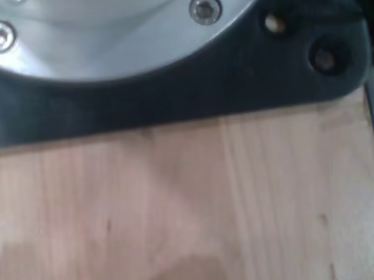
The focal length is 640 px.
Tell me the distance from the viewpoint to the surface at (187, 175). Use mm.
177

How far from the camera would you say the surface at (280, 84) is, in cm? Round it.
18

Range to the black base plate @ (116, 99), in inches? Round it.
6

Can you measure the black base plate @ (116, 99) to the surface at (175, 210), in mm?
36

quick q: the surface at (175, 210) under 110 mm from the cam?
no

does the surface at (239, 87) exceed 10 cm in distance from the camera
yes

